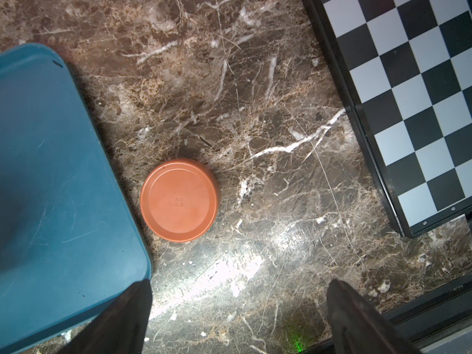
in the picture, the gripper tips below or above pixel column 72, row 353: above
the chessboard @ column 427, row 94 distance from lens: 20.7 cm
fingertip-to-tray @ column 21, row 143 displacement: left: 22.7 cm, up: 1.7 cm, forward: 14.4 cm
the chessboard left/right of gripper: right
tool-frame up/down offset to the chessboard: up: 6.1 cm
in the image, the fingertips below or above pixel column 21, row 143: below
